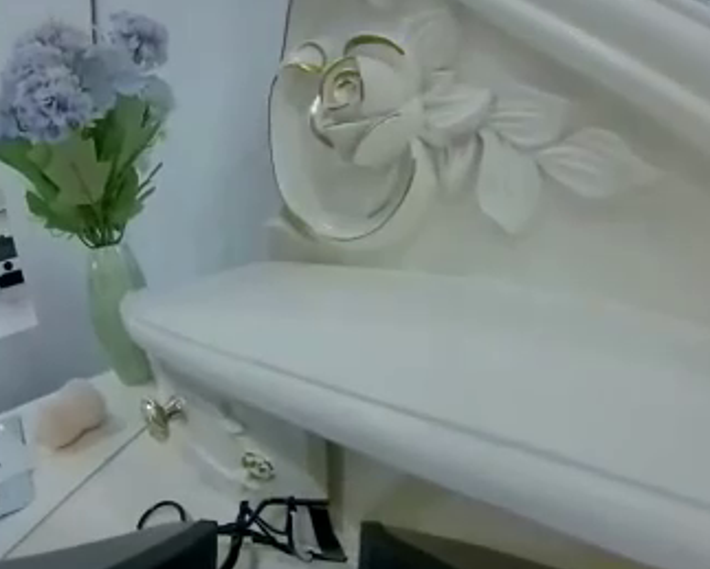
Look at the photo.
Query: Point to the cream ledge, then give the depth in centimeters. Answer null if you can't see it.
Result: (572, 398), 7.5 cm
